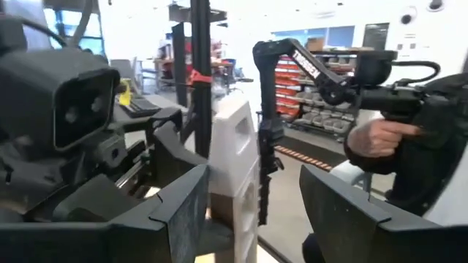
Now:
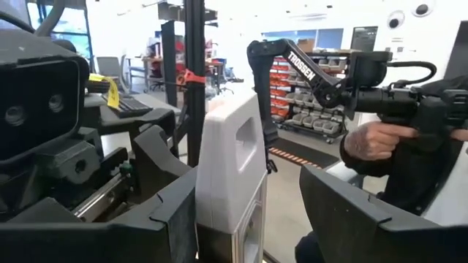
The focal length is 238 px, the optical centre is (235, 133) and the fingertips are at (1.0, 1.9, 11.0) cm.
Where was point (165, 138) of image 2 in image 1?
[176, 132]
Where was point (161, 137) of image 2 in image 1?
[174, 131]
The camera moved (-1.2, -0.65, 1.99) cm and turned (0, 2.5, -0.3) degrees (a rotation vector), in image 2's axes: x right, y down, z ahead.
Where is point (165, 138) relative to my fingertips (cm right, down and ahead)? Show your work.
Same point in image 1: (176, 132)
Lens distortion: small
Corrected for the turn = (176, 132) rotated by (0, -2.5, 0.3) degrees = (165, 132)
Shift in y = 132 - 138 = -6 px, too small to triangulate
Depth by eye ≈ 15.6 cm
Right of the camera = (x - centre x) × depth / focal length = (165 - 235) × 15.6 / 238 = -4.6 cm
Down from the camera = (y - centre y) × depth / focal length = (138 - 133) × 15.6 / 238 = 0.3 cm
Offset = (right, down, depth) - fingertips = (-4.6, 0.3, 15.6) - (1.0, 1.9, 11.0) = (-5.6, -1.6, 4.6) cm
Is that point where the fingertips would close? no
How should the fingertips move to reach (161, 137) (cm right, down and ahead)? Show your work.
Same point in image 1: (174, 131)
Lens distortion: small
Corrected for the turn = (174, 131) rotated by (0, -2.5, 0.3) degrees = (163, 131)
Shift in y = 131 - 137 = -6 px, too small to triangulate
Depth by eye ≈ 15.3 cm
Right of the camera = (x - centre x) × depth / focal length = (161 - 235) × 15.3 / 238 = -4.8 cm
Down from the camera = (y - centre y) × depth / focal length = (137 - 133) × 15.3 / 238 = 0.3 cm
Offset = (right, down, depth) - fingertips = (-4.8, 0.3, 15.3) - (1.0, 1.9, 11.0) = (-5.8, -1.6, 4.3) cm
Is that point where the fingertips would close? no
